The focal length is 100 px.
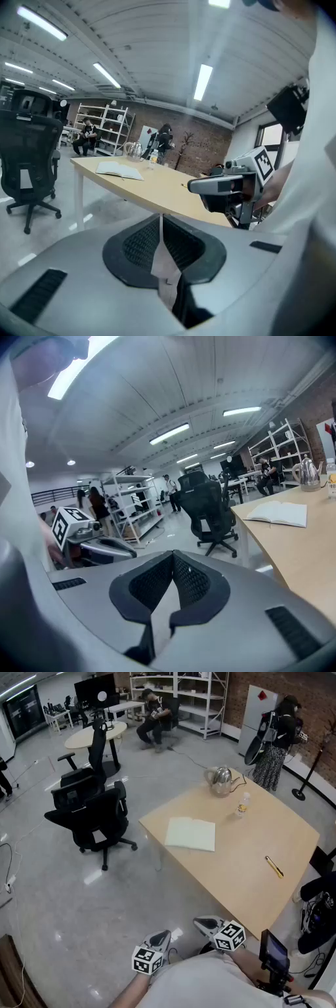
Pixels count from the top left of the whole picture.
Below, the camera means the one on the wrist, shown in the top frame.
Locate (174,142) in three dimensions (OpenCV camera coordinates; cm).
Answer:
(24.0, -94.8, 365.7)

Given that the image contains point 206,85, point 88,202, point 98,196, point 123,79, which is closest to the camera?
point 88,202

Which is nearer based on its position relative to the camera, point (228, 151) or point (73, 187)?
point (73, 187)

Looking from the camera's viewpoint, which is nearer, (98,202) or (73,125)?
(98,202)

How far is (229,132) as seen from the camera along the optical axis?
3351 millimetres

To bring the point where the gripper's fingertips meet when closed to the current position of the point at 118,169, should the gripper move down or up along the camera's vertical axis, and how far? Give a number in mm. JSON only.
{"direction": "up", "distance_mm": 41}

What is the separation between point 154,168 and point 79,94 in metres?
6.485

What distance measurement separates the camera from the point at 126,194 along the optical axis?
1.409ft

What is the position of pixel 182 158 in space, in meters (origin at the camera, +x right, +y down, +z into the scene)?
(0.532, -0.357, 3.707)

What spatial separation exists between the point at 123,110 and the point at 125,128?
79.0cm

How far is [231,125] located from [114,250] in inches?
158.82

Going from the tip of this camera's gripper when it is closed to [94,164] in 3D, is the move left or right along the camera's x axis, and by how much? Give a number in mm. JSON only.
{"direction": "left", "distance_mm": 475}

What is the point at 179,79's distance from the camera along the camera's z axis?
2.142 m

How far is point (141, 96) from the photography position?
10.937 feet

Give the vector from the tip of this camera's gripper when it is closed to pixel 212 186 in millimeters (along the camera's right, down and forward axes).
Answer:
(83, -20, 64)

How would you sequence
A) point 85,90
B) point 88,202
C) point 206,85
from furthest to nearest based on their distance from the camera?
point 85,90
point 206,85
point 88,202

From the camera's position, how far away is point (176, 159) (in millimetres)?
3729

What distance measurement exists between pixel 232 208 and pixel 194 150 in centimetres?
360.0

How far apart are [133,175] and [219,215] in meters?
0.565

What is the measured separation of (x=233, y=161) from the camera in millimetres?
223

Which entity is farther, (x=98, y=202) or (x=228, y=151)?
(x=228, y=151)

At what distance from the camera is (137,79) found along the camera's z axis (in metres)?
2.477

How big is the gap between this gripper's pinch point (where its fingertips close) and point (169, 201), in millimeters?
380

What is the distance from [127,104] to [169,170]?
4.122 meters

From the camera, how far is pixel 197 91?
1943mm

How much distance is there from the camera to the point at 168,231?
92mm

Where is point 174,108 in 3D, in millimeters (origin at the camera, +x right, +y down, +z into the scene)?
(252, -2144, 3271)
